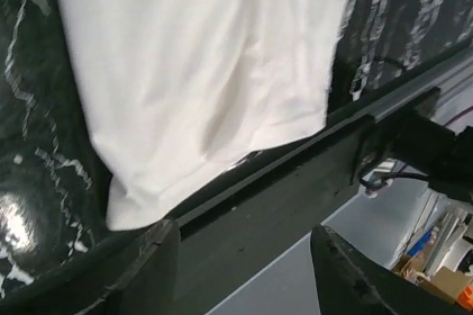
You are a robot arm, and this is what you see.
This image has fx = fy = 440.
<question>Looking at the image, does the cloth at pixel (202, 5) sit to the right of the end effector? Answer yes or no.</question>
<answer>No</answer>
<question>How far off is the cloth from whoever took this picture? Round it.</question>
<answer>~0.22 meters</answer>
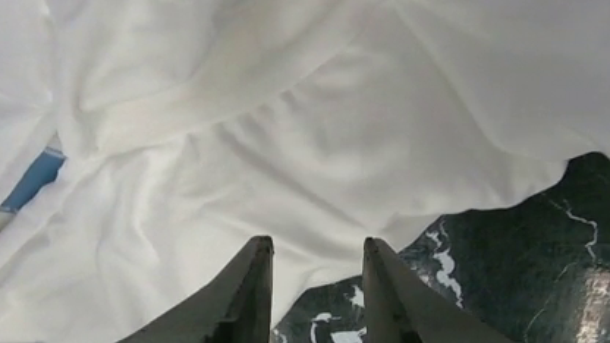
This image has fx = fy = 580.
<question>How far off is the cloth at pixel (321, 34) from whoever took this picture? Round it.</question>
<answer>~0.16 meters</answer>
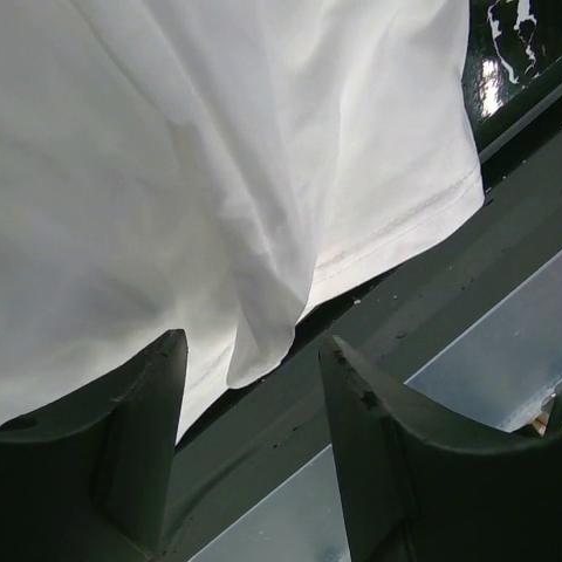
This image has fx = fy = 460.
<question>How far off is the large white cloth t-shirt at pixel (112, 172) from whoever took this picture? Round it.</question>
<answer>~0.12 meters</answer>
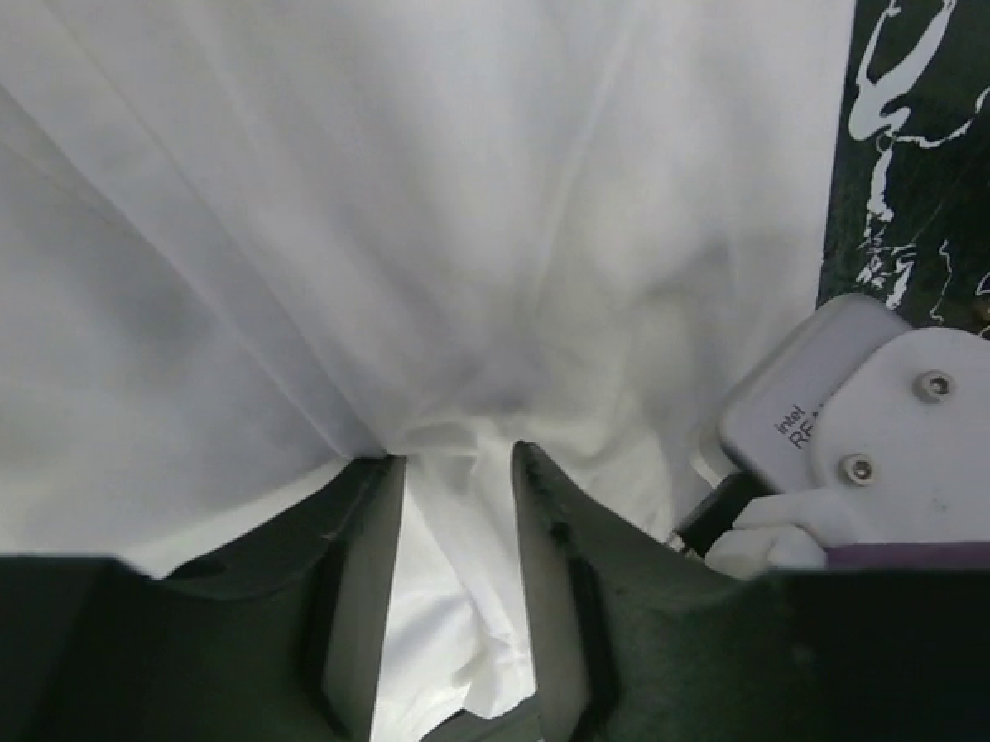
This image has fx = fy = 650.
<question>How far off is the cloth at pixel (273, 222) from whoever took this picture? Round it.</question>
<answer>~0.10 meters</answer>
